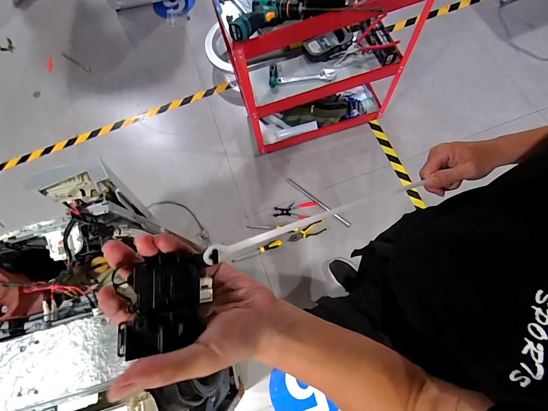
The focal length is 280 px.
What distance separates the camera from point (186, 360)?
0.17m

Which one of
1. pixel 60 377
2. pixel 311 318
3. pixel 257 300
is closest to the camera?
pixel 257 300

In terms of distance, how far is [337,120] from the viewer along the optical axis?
1.24 m

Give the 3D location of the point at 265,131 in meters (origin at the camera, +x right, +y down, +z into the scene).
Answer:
(-0.042, -0.348, 1.308)

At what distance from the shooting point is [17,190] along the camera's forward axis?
1327 millimetres

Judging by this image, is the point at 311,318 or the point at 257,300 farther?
the point at 311,318

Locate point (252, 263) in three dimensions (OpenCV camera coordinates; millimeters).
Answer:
(-97, 262, 1246)

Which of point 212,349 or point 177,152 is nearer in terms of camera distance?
point 212,349

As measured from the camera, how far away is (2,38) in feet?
4.88

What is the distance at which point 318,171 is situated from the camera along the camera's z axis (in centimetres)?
131.0

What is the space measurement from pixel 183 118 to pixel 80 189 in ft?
3.32

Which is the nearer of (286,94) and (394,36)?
(286,94)

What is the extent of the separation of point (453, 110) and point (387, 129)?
0.991 feet

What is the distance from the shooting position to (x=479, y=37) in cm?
123.4

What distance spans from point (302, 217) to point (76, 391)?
38.10 inches

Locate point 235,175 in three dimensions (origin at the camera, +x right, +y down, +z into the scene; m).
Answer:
(-0.182, -0.143, 1.316)

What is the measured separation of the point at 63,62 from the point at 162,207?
938mm

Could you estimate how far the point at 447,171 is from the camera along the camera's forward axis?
33.9 centimetres

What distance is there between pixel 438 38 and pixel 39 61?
1.93 meters

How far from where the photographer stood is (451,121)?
1255 mm

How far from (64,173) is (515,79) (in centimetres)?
209.5

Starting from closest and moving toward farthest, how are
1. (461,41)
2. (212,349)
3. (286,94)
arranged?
(212,349)
(286,94)
(461,41)

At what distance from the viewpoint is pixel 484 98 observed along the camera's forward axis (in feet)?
4.01
